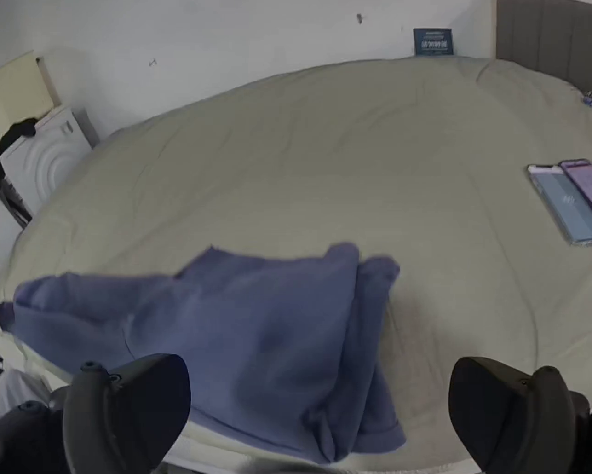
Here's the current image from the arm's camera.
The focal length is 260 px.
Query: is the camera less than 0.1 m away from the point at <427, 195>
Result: No
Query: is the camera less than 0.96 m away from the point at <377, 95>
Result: Yes
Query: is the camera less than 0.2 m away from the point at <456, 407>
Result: Yes
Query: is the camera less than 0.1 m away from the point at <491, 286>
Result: No
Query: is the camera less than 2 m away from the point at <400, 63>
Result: Yes
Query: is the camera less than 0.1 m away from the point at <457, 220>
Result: No
